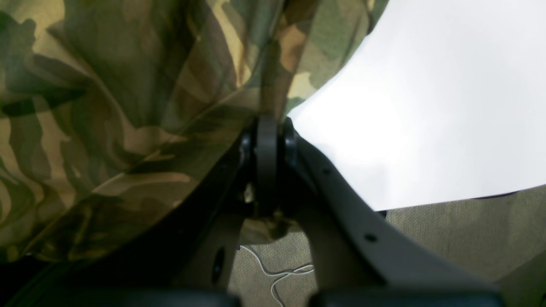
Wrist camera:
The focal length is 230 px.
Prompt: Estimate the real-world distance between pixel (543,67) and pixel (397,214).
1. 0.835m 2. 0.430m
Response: 1.

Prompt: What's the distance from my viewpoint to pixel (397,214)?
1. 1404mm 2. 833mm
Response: 2.

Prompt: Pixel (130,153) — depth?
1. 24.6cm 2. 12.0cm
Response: 2.

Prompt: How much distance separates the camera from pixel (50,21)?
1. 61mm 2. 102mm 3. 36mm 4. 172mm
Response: 2.

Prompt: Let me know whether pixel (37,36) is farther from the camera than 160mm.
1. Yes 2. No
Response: 2.

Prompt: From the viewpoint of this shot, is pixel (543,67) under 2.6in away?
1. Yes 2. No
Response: 2.

